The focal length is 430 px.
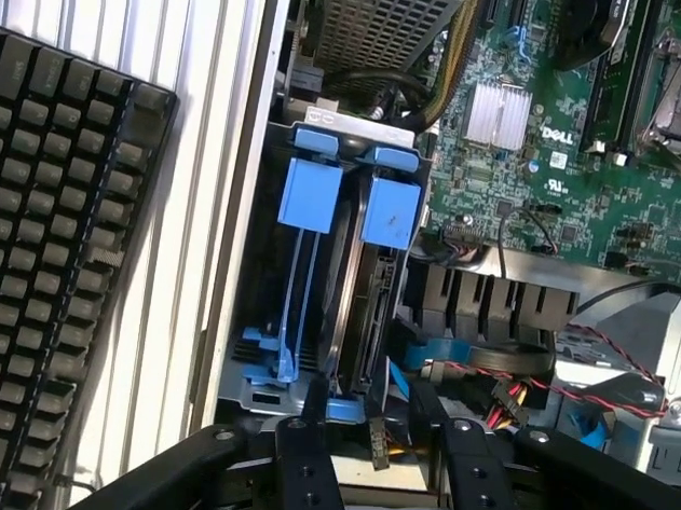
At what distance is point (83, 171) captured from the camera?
26.9 centimetres

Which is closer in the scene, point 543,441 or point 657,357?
point 543,441

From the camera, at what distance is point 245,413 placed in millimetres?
181

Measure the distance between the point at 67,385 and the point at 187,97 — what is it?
22.0cm

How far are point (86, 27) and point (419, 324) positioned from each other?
30.4cm

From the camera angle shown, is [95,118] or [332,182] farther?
[95,118]

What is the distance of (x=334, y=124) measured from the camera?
16.7 centimetres

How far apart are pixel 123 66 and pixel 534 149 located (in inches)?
12.19

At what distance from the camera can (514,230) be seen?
1.078ft

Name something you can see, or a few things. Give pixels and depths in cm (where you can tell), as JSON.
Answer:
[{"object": "cables", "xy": [501, 396]}, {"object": "disk", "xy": [363, 305], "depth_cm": 18.2}]

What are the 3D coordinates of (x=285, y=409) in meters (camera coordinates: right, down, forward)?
(-0.023, 0.066, 0.180)

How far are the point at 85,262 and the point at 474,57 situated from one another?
308 mm

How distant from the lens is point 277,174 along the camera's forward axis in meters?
0.18

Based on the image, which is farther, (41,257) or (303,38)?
(41,257)

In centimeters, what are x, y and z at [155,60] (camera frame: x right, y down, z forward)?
(-13.3, -14.0, 30.5)

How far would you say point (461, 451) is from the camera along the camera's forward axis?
92mm

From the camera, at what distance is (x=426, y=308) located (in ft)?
0.80

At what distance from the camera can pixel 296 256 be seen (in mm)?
196
